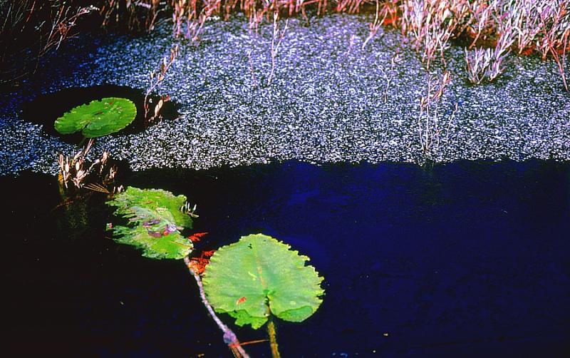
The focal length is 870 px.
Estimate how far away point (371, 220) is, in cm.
180.9
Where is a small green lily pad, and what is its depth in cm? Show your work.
Location: (152, 222)
Opposite edges: (115, 196), (191, 250)
Apparent size = √((191 − 115)² + (250 − 196)²) = 93 px
Real size ≈ 19.0 cm
Depth = focal length × real size / apparent size = 870 × 19.0 / 93 = 177.7 cm
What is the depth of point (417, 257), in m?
1.72
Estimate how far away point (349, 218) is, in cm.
181.2
